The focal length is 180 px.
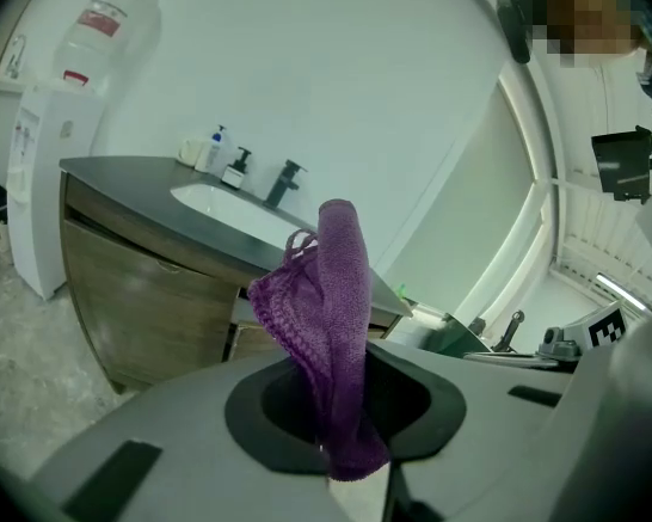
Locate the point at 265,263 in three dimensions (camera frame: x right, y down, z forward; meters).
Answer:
(-0.102, 0.005, 0.298)

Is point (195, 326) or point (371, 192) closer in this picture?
point (195, 326)

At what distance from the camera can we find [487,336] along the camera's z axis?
246.2 cm

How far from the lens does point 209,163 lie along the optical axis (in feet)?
1.744

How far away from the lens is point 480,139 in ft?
2.932

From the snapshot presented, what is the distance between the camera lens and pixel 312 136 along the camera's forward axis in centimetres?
60.2

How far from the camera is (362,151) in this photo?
2.203 ft

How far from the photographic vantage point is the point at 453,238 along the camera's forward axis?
1262mm

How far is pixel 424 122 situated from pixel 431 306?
1.599 m

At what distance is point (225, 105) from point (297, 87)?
27.3 cm

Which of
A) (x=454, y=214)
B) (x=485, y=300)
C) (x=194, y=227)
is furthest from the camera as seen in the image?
(x=485, y=300)

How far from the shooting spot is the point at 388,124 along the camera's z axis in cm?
63.9

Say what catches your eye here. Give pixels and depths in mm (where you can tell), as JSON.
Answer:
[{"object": "water dispenser", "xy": [48, 182]}, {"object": "cloth", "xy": [332, 302], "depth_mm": 89}, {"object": "black faucet", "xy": [287, 182], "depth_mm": 565}]

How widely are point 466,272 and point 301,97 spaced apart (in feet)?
6.605

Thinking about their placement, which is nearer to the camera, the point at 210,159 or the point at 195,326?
the point at 195,326

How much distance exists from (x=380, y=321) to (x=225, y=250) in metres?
0.393

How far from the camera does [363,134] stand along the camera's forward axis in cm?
63.9

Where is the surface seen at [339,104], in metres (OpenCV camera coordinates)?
(0.048, -0.610, 0.561)
